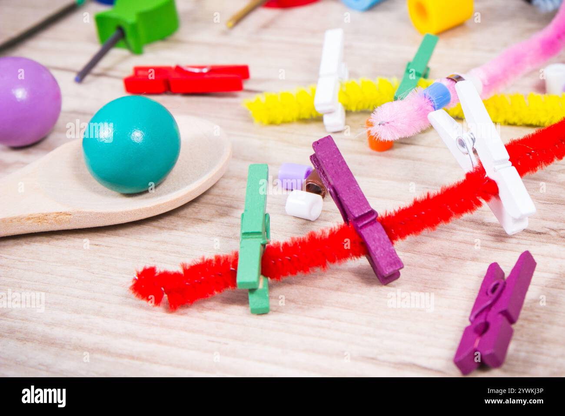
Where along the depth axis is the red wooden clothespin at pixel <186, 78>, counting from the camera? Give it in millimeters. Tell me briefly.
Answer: About 185 millimeters from the camera.
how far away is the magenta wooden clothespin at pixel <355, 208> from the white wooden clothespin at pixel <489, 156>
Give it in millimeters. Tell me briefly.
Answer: Approximately 24 millimeters.
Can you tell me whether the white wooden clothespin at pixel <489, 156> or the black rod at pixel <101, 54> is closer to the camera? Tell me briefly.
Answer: The white wooden clothespin.
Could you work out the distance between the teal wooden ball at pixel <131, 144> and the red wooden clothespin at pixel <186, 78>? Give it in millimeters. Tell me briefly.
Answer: I get 42 millimeters.
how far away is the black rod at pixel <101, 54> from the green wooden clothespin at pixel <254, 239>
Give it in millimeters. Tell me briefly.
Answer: Straight line: 85 millimeters.
